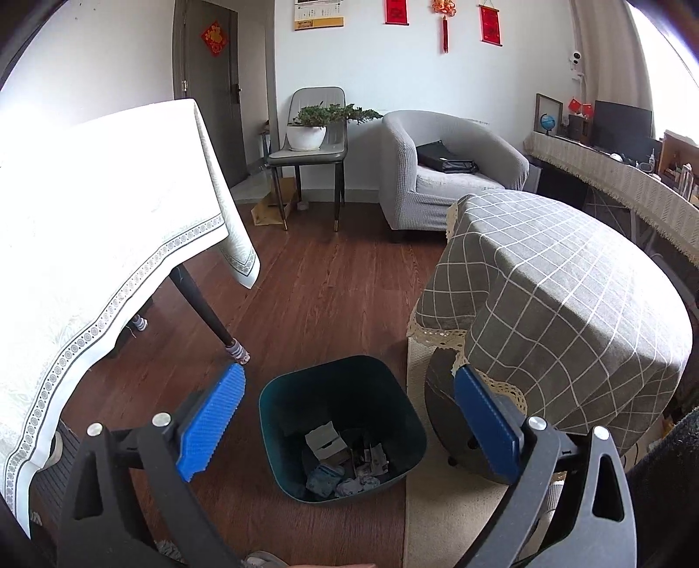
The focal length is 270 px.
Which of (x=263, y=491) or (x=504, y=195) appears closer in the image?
(x=504, y=195)

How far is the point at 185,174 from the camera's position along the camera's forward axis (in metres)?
0.36

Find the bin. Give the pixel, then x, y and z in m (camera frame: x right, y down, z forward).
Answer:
[342,430], at (-0.012, 0.338, 0.586)

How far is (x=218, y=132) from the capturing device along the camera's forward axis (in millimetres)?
1975

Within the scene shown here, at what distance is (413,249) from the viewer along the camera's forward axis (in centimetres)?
129.3

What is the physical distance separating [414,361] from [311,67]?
1.75 meters

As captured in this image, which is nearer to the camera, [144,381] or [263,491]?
[263,491]

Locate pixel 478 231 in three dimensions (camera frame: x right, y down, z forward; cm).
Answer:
(16.2, -7.2, 30.0)

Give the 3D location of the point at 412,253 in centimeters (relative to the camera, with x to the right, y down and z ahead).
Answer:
(31.1, -17.6, 126.0)

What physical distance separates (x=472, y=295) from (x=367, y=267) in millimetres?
843

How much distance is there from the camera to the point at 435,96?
130.2cm

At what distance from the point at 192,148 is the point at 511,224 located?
1.727 ft

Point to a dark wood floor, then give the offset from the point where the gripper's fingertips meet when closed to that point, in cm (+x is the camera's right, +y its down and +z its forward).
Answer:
(323,297), offset (-9.0, -0.5, 88.1)

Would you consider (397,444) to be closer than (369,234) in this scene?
Yes

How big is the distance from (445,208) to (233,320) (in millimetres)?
1017

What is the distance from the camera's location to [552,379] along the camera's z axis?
20.7cm

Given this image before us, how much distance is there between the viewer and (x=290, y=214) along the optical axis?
167.7 cm

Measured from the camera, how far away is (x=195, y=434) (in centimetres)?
6.6

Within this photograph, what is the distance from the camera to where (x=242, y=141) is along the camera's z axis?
7.721 ft
